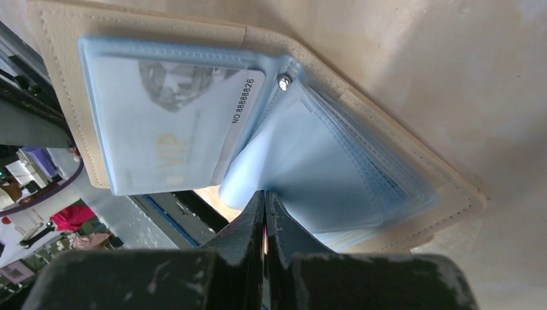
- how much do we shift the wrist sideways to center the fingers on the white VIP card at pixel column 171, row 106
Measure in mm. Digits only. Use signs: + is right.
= -33
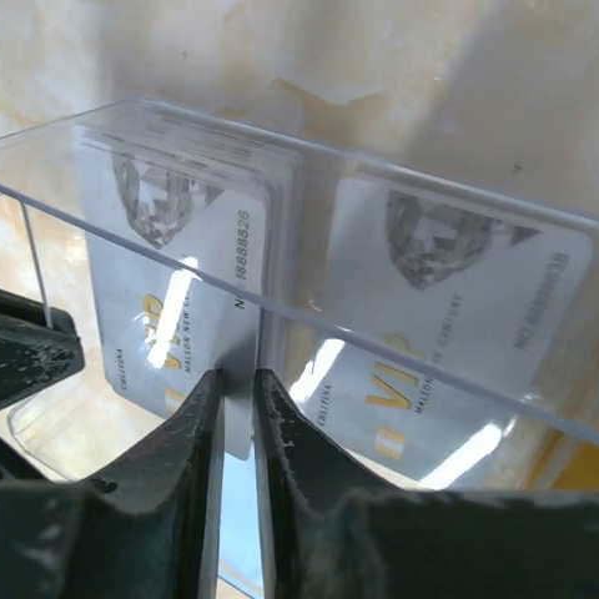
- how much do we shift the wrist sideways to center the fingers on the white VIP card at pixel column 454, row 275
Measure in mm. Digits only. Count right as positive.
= 49
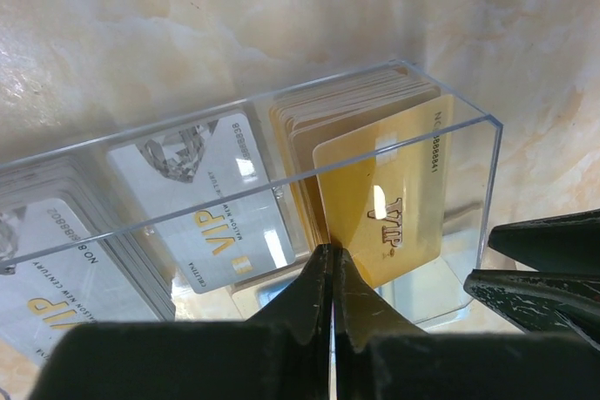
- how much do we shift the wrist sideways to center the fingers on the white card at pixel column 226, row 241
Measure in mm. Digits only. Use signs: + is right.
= -50
